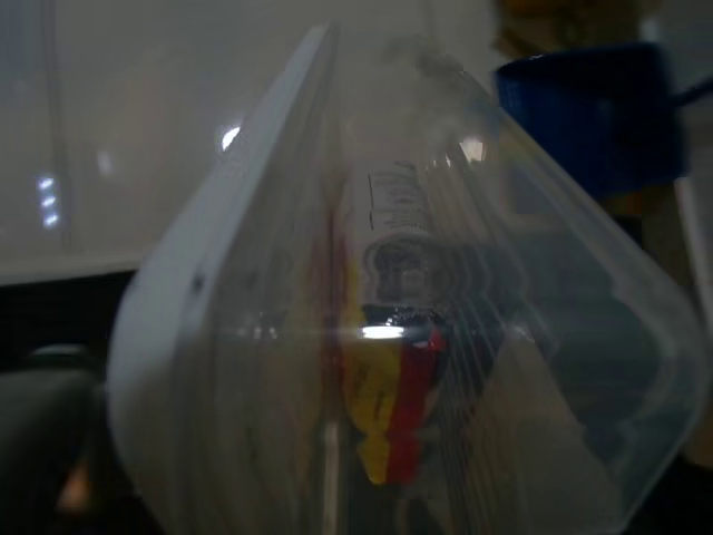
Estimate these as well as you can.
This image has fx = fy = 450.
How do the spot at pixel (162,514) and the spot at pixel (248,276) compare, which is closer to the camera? the spot at pixel (162,514)
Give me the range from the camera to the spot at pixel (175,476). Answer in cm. 10 centimetres
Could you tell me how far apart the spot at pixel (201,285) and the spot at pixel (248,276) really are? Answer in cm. 3 centimetres
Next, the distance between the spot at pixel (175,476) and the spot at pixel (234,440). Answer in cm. 2 centimetres
